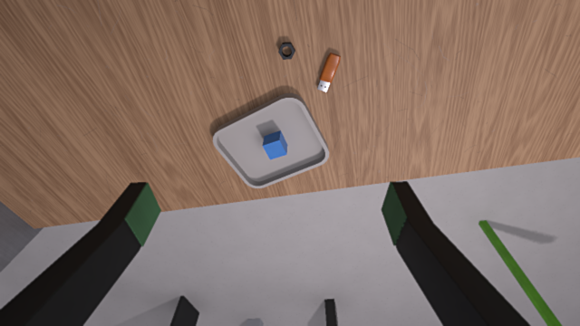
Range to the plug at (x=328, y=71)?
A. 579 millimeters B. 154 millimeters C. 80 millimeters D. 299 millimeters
D

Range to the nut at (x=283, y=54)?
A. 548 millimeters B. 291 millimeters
B

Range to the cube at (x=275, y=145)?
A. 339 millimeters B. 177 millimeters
A

